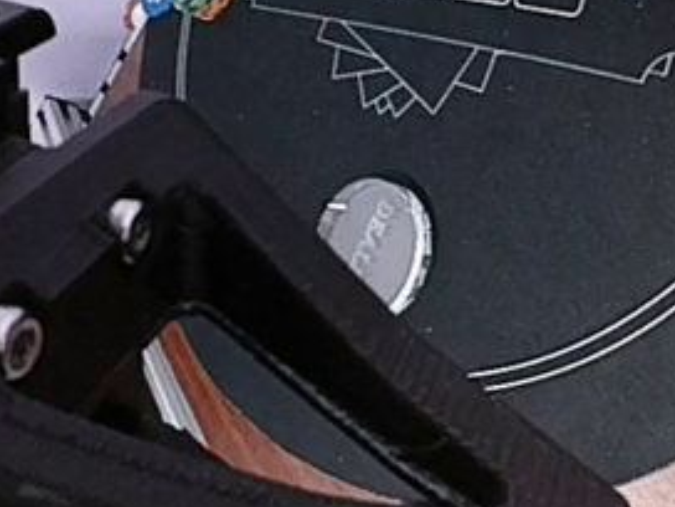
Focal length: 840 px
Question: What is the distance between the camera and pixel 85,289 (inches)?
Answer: 3.2 in

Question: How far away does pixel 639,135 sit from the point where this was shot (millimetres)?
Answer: 285 mm

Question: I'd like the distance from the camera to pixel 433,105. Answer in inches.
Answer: 14.0 in

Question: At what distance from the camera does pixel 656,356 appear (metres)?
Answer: 0.270 m

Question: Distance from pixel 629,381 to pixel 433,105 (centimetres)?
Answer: 14.5 cm

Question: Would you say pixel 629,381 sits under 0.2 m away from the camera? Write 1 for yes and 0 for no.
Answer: 0

